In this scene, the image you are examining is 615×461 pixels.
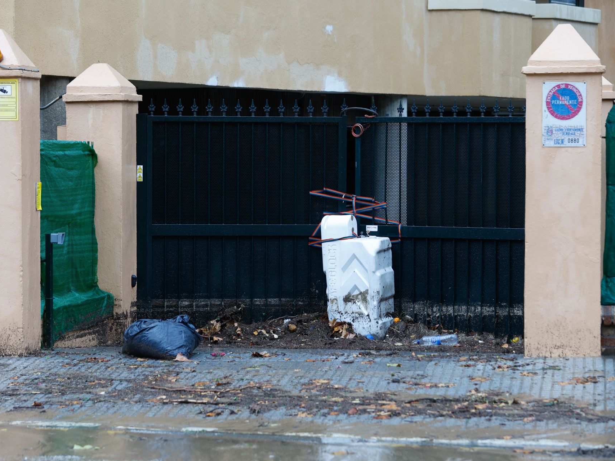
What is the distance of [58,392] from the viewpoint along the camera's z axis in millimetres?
13052

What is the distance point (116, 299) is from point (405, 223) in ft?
10.3

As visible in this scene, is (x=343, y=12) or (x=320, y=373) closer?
(x=320, y=373)

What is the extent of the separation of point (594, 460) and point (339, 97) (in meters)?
20.0

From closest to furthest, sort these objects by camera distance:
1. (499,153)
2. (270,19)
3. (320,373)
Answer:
1. (320,373)
2. (499,153)
3. (270,19)

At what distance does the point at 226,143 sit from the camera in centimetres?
1785

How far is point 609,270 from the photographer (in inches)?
595

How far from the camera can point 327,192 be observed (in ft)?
58.1

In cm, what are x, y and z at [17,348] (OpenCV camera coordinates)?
(-265, 108, 1530)

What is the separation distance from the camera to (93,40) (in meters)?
23.1

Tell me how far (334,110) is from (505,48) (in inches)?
142

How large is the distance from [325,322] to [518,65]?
12253 millimetres

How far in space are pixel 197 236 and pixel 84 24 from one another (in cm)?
604

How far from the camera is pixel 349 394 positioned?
12.8 metres

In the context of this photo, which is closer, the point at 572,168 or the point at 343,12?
the point at 572,168

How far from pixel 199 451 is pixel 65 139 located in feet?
27.2

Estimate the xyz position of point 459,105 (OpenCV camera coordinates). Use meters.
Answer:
(2.87, -2.35, 31.50)

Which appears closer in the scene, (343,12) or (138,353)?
(138,353)

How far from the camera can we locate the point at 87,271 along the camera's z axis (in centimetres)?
1725

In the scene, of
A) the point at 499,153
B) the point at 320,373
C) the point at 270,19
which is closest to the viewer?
the point at 320,373

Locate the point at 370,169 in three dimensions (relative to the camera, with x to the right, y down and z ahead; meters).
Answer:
(0.66, -0.64, 17.54)

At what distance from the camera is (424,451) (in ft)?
34.1

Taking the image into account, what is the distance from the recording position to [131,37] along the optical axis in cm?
2361
